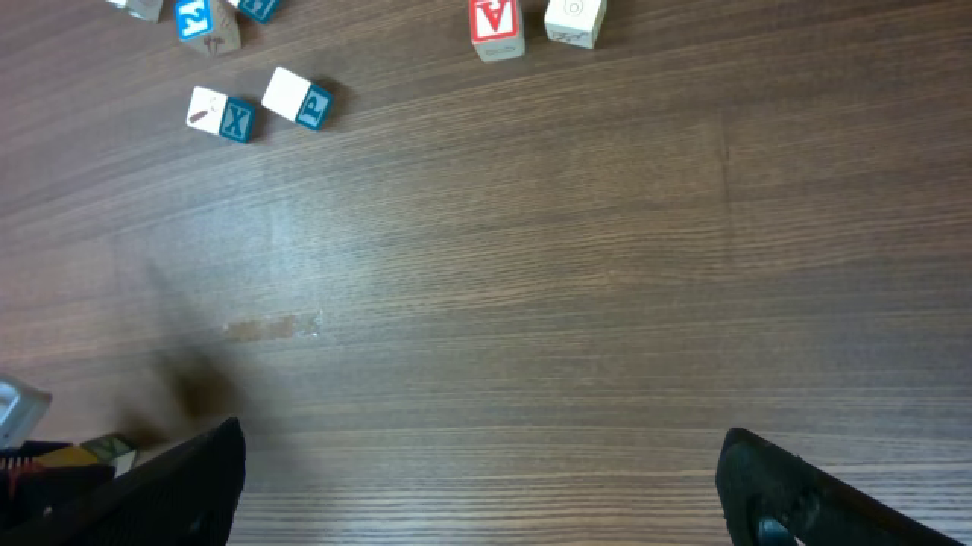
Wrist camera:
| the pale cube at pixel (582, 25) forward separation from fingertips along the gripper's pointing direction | 10.2 in. |
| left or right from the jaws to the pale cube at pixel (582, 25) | Right. |
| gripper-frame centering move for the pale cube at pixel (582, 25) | 2.3 in right; 3.3 in up. |
